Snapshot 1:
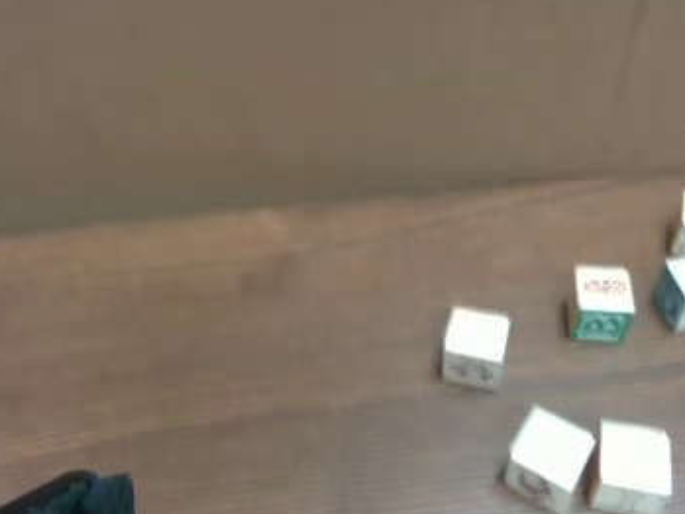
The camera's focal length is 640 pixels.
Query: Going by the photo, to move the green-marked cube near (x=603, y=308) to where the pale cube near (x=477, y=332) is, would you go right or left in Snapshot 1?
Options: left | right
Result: left
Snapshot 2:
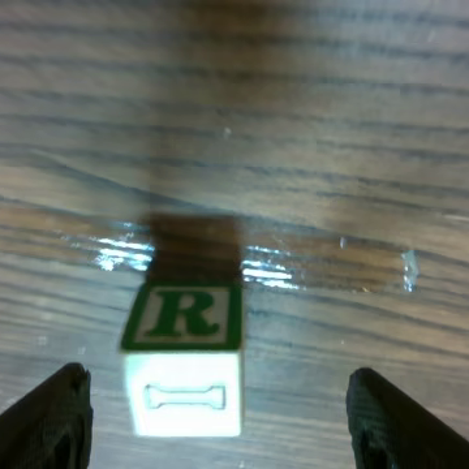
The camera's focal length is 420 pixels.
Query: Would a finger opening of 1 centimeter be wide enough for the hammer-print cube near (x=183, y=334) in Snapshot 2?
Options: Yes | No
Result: No
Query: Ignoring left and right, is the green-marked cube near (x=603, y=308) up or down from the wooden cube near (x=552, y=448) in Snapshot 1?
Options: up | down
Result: up
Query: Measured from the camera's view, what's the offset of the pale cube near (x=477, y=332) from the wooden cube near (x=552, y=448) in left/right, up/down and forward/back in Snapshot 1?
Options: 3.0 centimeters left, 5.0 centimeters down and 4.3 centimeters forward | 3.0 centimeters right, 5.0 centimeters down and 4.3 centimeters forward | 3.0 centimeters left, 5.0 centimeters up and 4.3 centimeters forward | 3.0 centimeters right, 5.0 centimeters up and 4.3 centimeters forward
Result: 3.0 centimeters left, 5.0 centimeters up and 4.3 centimeters forward
